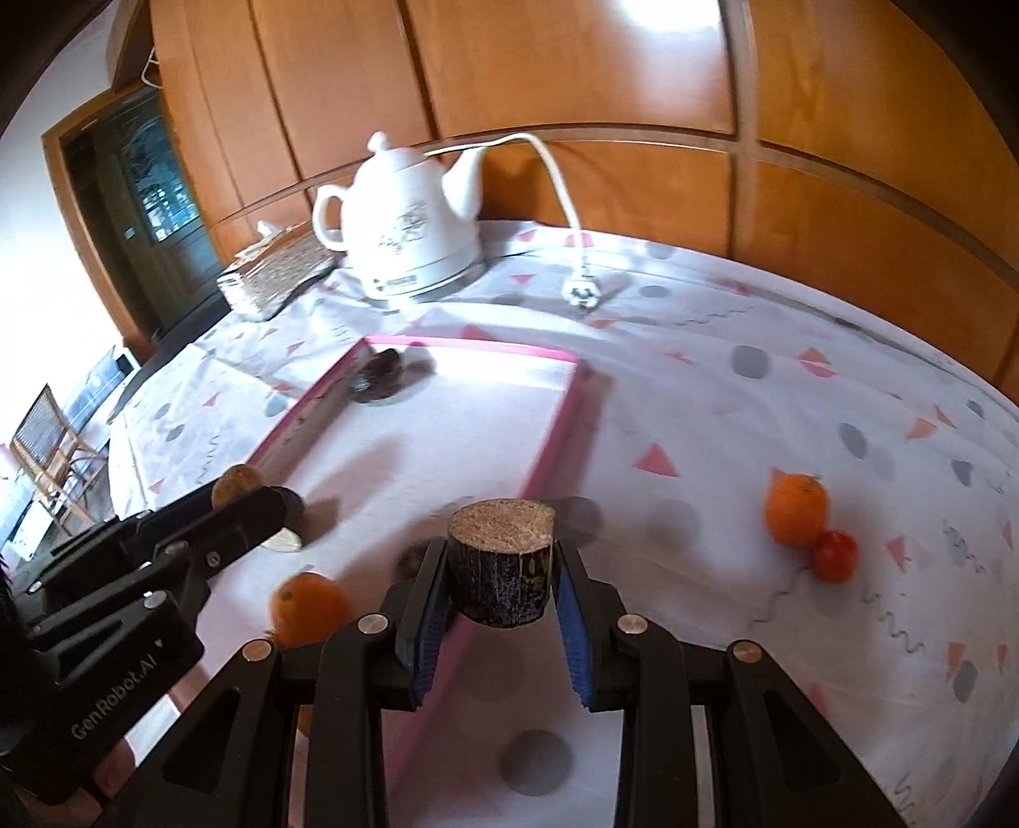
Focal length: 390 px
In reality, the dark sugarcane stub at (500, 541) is 2.9 cm wide.
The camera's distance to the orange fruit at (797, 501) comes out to 15.1 cm.
